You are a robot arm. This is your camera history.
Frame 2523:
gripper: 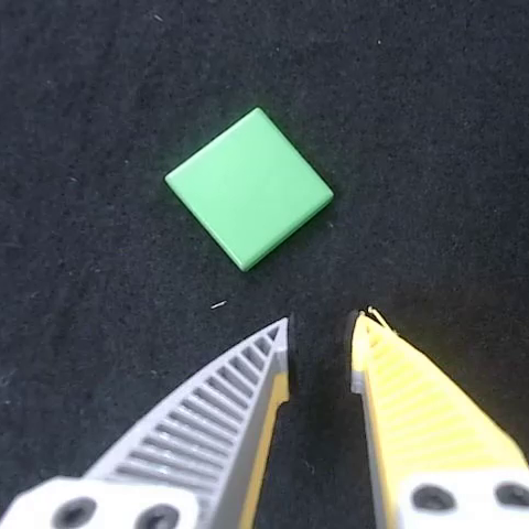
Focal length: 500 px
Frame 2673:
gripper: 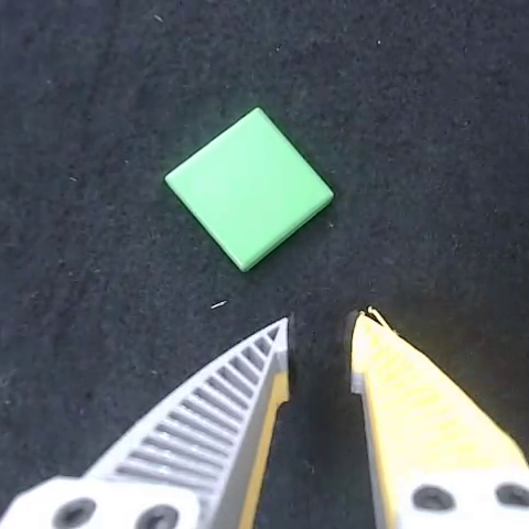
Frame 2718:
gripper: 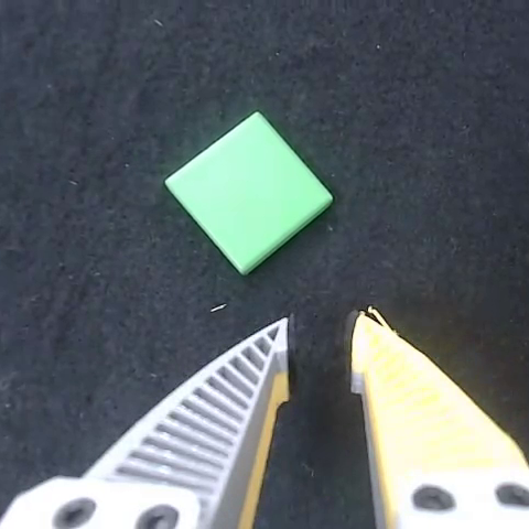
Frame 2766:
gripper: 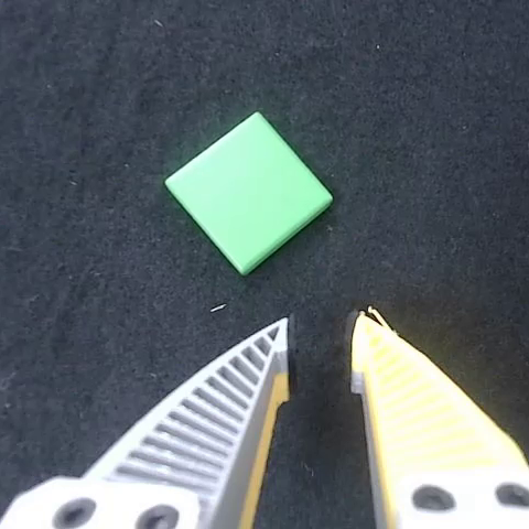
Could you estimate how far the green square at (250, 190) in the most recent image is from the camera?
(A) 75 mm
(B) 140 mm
B
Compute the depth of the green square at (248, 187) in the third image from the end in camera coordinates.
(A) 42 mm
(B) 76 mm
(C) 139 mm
C
